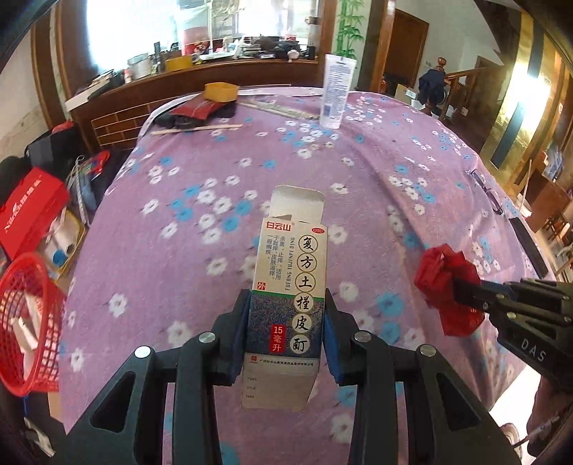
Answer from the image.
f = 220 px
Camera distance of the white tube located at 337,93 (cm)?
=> 35.5 centimetres
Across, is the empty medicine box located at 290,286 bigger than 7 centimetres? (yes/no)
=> no
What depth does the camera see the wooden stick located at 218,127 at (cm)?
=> 38.7 centimetres
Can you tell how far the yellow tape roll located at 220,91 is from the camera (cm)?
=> 37.2 centimetres
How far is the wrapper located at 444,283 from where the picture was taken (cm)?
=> 12.4 centimetres
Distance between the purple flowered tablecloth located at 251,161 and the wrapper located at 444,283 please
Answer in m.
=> 0.295 metres
